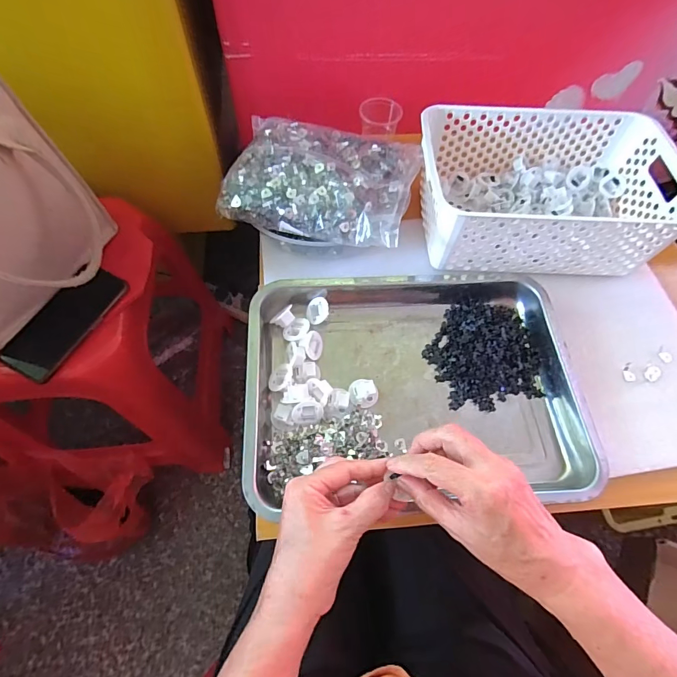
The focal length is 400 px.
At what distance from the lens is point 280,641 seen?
26.7 cm

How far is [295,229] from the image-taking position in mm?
500

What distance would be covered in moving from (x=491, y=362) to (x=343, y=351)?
0.579ft

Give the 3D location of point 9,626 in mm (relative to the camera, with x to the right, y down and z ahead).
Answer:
(-742, 649, 891)

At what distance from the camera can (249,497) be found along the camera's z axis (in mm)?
377

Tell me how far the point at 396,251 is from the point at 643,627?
0.452 meters

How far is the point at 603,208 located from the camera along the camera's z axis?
1.934 ft

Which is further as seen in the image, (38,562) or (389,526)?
(38,562)

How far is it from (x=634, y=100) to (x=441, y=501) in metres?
0.782

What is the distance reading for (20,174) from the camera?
44.4 cm

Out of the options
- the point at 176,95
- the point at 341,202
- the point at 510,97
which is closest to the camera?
the point at 341,202

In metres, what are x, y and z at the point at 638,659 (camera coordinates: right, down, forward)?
(0.200, 0.213, 0.263)

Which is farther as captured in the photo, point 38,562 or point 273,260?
point 38,562

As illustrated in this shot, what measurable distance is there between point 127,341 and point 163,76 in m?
0.522

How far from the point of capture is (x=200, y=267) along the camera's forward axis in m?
1.204

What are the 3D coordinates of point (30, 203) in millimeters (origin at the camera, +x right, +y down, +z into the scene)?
(-367, -160, 470)

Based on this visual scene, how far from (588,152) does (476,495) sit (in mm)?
572

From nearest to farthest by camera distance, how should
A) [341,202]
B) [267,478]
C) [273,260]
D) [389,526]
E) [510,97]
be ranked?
[389,526] < [267,478] < [341,202] < [273,260] < [510,97]

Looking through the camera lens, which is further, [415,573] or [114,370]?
[114,370]

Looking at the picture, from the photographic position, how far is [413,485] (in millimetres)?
328

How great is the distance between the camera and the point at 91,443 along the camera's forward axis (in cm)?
114.6

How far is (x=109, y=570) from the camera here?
90.4cm

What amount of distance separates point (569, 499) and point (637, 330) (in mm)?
260
